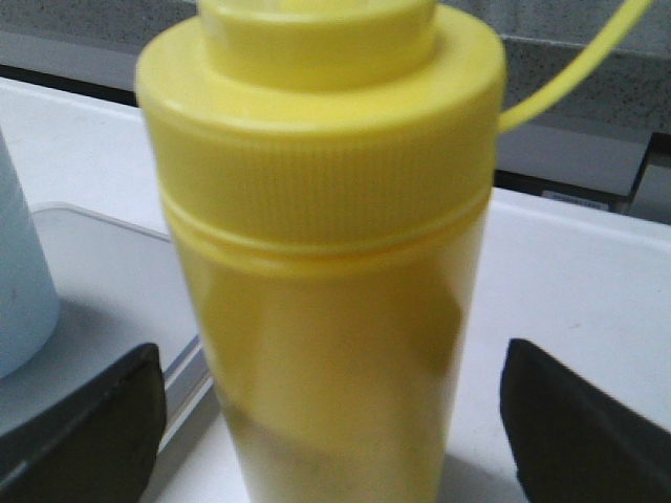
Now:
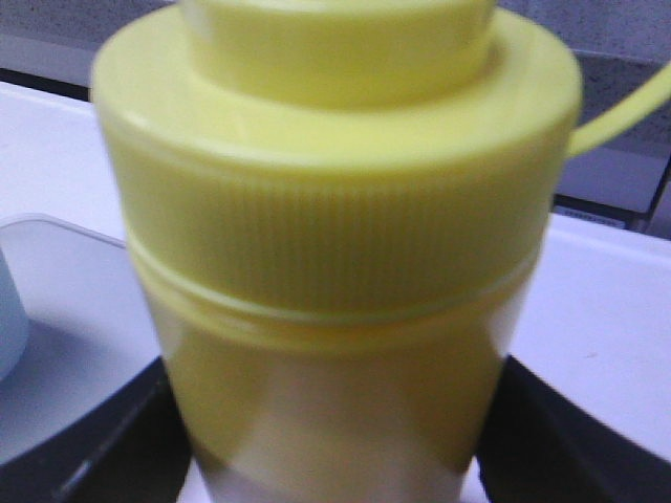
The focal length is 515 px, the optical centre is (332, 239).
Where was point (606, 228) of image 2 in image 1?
[590, 211]
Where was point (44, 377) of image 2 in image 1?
[76, 348]
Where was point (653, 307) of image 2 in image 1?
[632, 282]
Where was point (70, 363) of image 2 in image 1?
[99, 335]
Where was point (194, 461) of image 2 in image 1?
on the gripper
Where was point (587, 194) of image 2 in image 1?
[573, 179]
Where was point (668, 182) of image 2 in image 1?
[647, 166]
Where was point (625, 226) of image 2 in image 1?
[609, 209]
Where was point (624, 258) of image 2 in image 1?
[606, 237]
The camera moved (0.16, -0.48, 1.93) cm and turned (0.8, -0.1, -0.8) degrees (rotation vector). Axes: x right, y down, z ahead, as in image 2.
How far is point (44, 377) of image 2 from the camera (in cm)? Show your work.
In image 1: (76, 348)
Lens distortion: small
Without the rotation = (76, 348) rotated by (-0.8, 0.1, 0.8) degrees = (75, 352)
Disparity in x = 75 - 44 = 31 px
Pixels from centre = 75 - 332 = -257 px
Depth = (focal length * move right - pixels from centre * move ahead) / disparity = (515 * 0.16 - (-257) * 1.93) / 31 = (82.4 - (-496.01)) / 31 = 578.41 / 31 = 18.7 cm
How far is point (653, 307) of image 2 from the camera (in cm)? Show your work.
In image 1: (632, 282)
Lens distortion: small
Without the rotation = (632, 282) rotated by (-0.8, 0.1, 0.8) degrees = (633, 294)
Disparity in x = 633 - 653 = -20 px
Pixels from centre = 633 - 332 = 301 px
Depth = (focal length * move right - pixels from centre * move ahead) / disparity = (515 * 0.16 - 301 * 1.93) / (-20) = (82.4 - 580.93) / (-20) = -498.53 / (-20) = 24.9 cm
